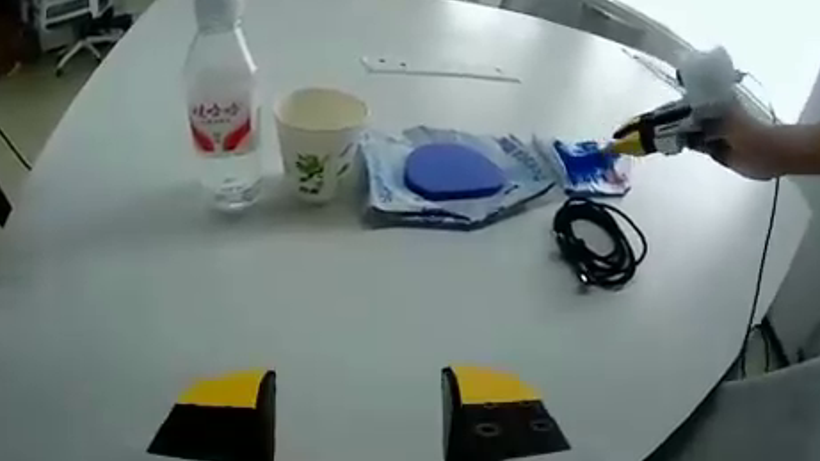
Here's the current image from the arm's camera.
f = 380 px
How far should the paper cup at (x=319, y=120) move left/right, up/down and forward/back, in the camera's frame, to reach where the blue disc at (x=442, y=173) is?
A: 115 mm left / 42 mm up / 42 mm forward B: 115 mm right / 42 mm down / 42 mm forward C: 115 mm left / 42 mm down / 42 mm forward D: 115 mm right / 42 mm up / 42 mm forward
B: 115 mm right / 42 mm down / 42 mm forward

Is the paper cup over 34 mm across?
A: Yes B: No
A: Yes

